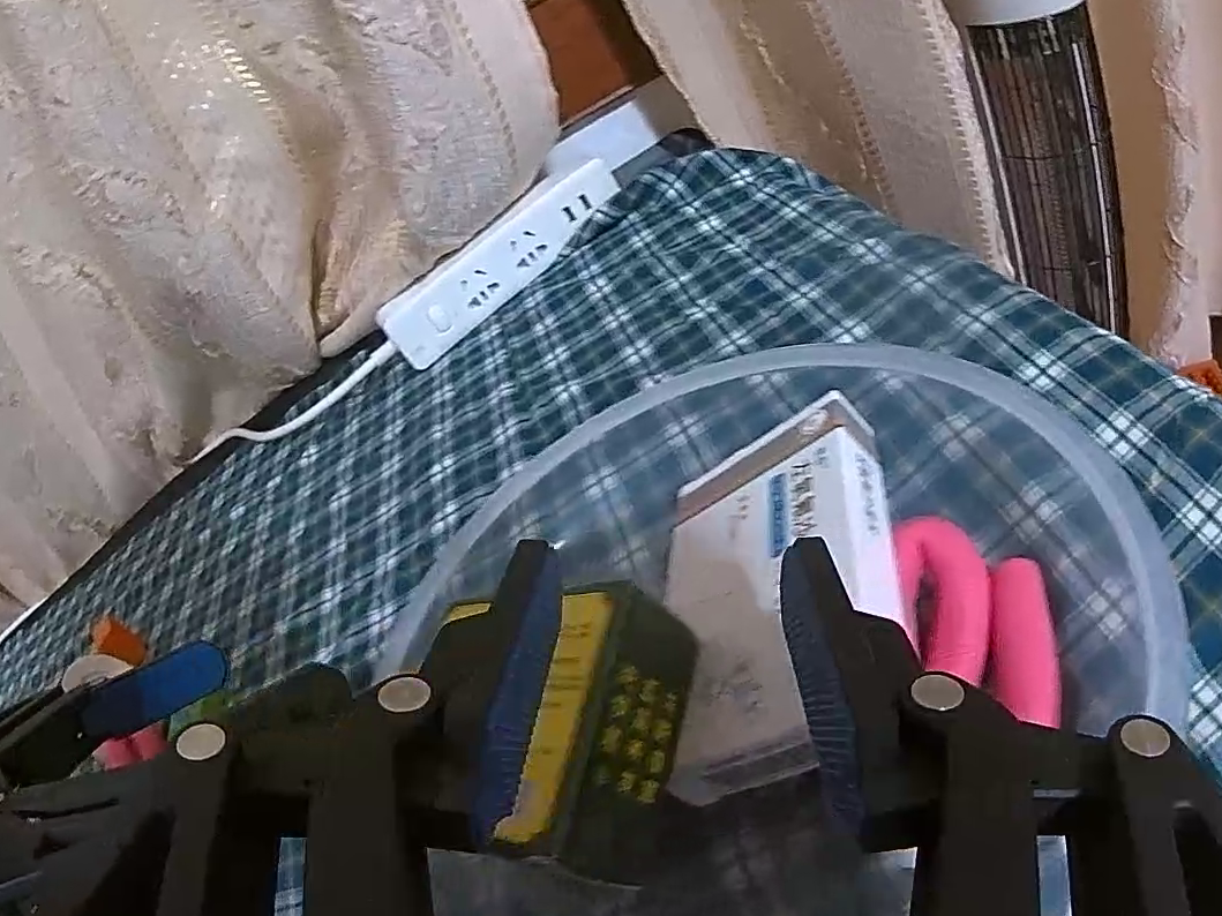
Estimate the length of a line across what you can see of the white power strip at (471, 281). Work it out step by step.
Real size ≈ 18.9 cm
Endpoints: (395, 345), (607, 169)
Apparent size = sqrt((607 - 395)^2 + (345 - 169)^2) = 276 px
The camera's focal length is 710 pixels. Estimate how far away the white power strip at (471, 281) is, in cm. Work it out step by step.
Distance = focal length * real size / apparent size = 710 * 18.9 / 276 = 48.6 cm
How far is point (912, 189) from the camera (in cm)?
51.1
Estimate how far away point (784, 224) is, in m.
0.377
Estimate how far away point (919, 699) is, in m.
0.076
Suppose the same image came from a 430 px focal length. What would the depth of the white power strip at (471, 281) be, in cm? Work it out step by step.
Distance = focal length * real size / apparent size = 430 * 18.9 / 276 = 29.4 cm
